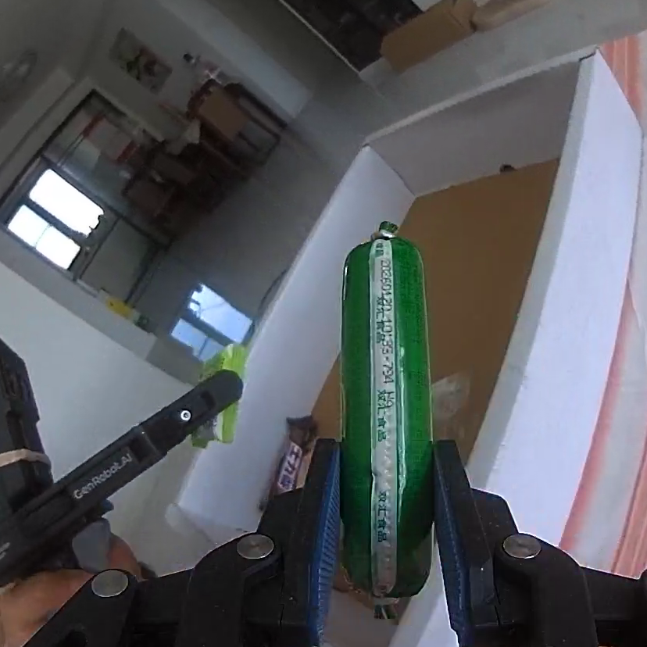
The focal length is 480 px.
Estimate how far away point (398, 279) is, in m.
0.124
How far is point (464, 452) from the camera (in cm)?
33.3
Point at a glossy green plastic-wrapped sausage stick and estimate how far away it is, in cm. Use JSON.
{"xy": [387, 438], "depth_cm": 10.9}
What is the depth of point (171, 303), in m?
3.518
